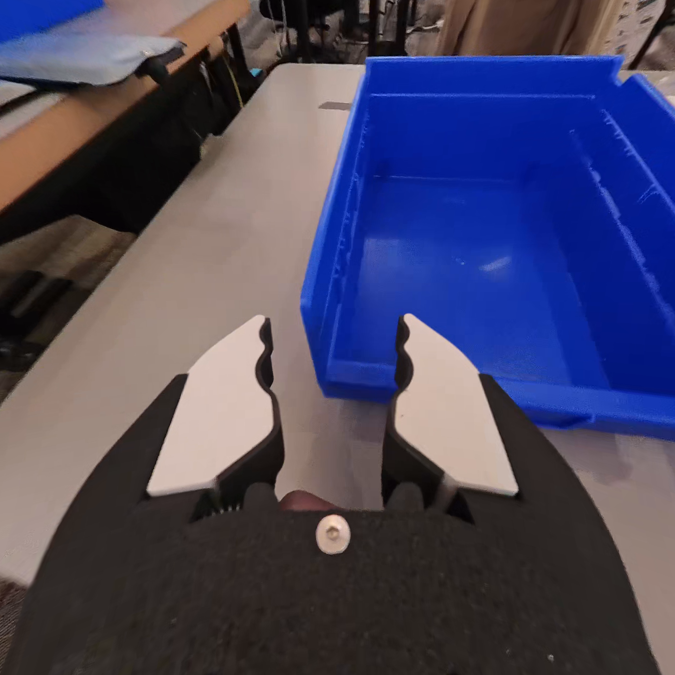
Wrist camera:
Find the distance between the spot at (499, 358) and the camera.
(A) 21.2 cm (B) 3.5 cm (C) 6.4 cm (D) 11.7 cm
A
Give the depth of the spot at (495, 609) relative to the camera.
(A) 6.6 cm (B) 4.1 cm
B
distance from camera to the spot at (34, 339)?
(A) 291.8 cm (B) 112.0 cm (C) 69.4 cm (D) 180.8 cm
B
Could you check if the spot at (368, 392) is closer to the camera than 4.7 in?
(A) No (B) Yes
A
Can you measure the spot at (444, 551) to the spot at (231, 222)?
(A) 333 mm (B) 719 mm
A
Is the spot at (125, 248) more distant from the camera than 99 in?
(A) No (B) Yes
A
